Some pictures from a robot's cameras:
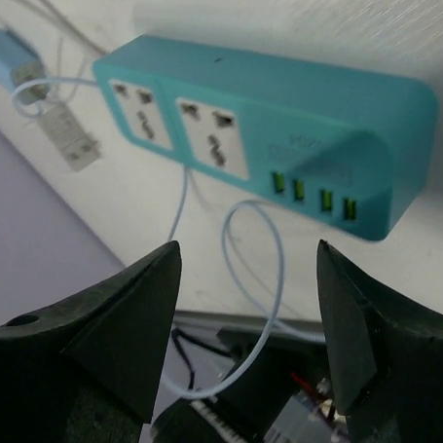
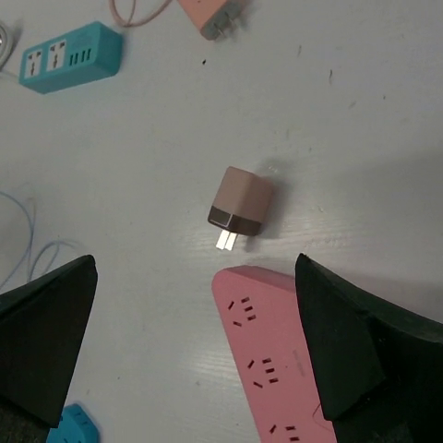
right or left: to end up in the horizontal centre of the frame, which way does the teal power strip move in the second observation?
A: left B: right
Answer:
B
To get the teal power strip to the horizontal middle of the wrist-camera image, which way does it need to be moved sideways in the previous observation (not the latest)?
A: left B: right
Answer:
A
